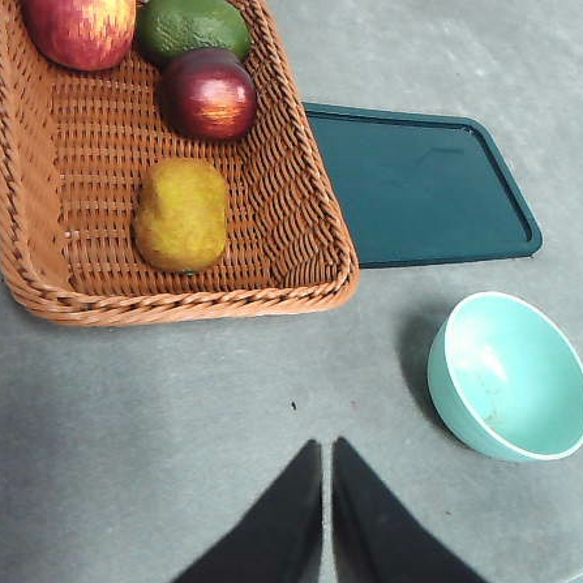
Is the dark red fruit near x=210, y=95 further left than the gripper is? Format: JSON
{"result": true}
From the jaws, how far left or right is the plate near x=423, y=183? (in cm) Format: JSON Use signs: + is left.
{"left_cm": -8.5}
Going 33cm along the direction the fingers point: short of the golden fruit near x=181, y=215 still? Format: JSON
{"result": false}
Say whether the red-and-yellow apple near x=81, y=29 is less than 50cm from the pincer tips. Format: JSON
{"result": true}
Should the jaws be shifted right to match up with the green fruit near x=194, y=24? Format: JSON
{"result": false}
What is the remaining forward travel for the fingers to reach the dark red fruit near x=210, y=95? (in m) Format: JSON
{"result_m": 0.311}
